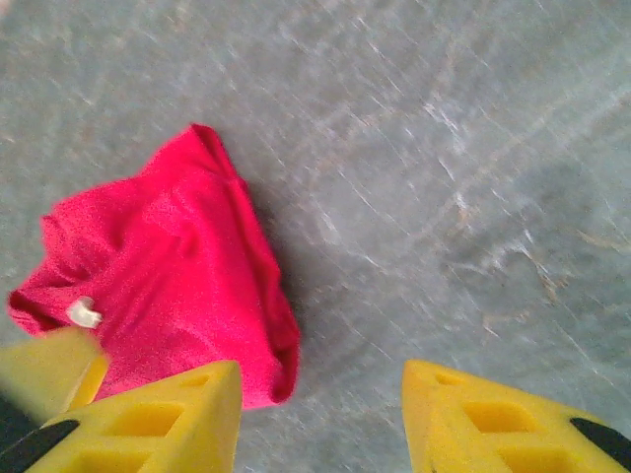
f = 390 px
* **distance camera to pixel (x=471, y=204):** 17.4 cm.
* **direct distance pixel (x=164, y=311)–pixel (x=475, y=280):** 17.0 cm.
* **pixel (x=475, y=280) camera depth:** 17.6 cm.
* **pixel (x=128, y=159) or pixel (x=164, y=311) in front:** Pixel (x=164, y=311).
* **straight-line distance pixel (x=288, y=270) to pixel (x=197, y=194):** 6.7 cm.
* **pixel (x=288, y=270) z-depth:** 22.8 cm.
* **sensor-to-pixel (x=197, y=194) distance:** 20.2 cm.
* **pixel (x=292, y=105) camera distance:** 21.6 cm.
